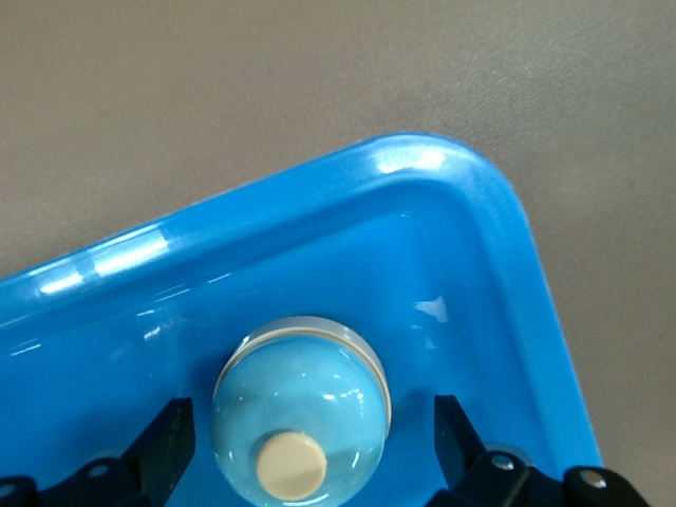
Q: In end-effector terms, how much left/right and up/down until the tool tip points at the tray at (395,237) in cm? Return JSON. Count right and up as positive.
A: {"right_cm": 3.1, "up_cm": 6.8}
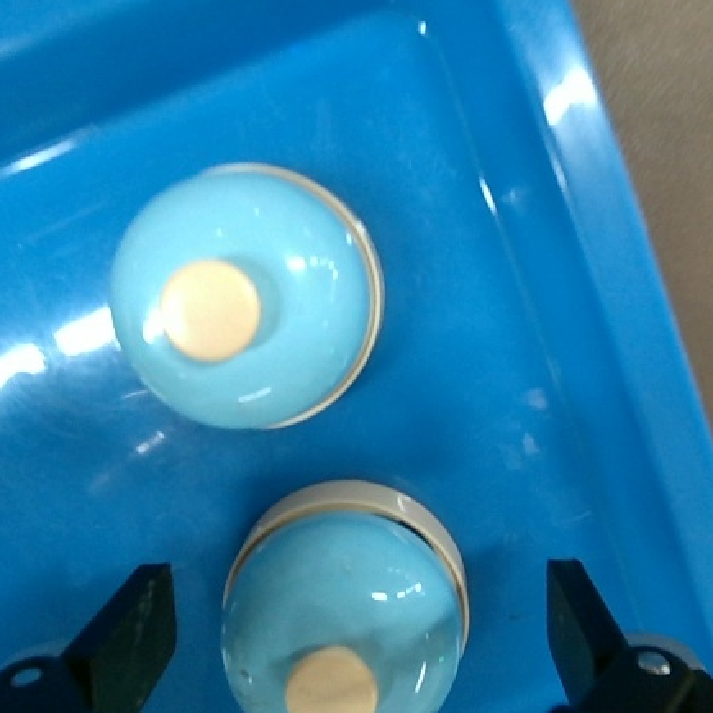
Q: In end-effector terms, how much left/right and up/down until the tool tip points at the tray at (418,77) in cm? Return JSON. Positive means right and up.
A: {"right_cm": 1.5, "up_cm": 12.5}
